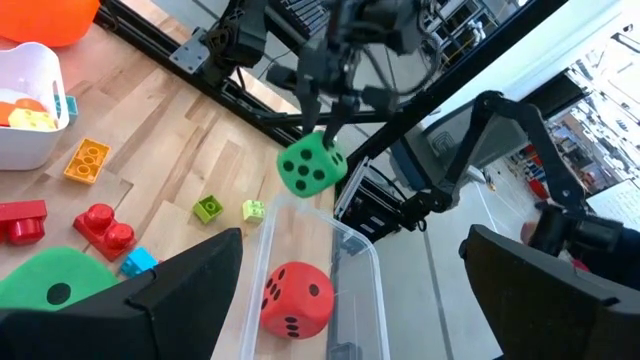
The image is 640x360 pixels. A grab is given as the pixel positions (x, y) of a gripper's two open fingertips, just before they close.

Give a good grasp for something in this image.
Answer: [[83, 248], [122, 221]]

